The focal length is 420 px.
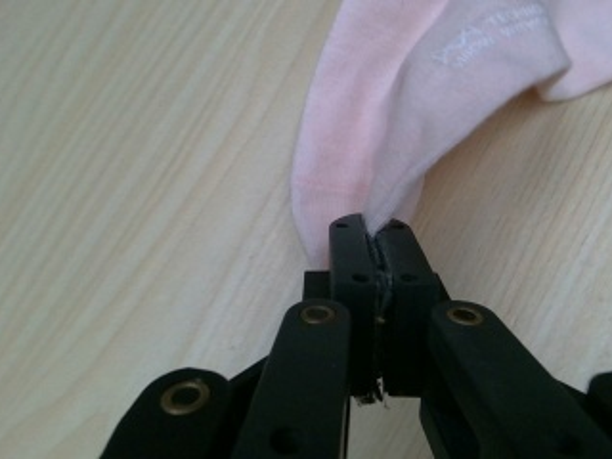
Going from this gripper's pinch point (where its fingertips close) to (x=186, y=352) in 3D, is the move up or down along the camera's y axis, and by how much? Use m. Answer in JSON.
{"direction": "down", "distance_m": 0.032}

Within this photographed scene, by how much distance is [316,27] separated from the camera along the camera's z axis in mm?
156

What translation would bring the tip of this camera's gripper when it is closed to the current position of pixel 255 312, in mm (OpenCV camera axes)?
(-32, 19, 19)

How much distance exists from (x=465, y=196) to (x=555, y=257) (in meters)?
0.030

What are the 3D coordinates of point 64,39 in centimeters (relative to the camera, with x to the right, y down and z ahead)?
(-11.0, -8.7, 19.5)

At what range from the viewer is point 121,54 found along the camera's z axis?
181 millimetres

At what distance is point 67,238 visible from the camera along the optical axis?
0.530ft

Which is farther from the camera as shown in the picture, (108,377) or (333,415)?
(108,377)

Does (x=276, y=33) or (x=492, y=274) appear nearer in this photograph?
(x=492, y=274)

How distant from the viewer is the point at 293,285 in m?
0.131

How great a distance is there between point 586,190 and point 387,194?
0.199 ft

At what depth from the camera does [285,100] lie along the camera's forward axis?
0.151 m

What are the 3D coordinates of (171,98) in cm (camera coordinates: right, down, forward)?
(-5.3, -5.2, 16.6)

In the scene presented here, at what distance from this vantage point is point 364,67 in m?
0.132

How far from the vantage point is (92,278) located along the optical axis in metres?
0.153

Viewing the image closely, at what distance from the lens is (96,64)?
184 millimetres

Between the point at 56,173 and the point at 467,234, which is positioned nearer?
the point at 467,234

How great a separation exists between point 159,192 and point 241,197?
0.109ft

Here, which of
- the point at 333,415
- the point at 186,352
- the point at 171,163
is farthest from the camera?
the point at 171,163

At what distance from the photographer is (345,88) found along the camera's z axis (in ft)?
0.430

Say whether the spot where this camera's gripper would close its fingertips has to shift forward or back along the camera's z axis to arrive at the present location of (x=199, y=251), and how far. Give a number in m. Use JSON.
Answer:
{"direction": "forward", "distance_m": 0.031}

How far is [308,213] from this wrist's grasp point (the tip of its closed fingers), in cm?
2.4

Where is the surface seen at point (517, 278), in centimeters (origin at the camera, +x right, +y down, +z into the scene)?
(5.9, 1.4, 11.2)

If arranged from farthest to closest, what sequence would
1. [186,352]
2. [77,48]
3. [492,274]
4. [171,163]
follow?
[77,48], [171,163], [186,352], [492,274]

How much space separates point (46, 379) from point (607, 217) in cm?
18.5

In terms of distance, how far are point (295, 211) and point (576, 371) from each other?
8.9cm
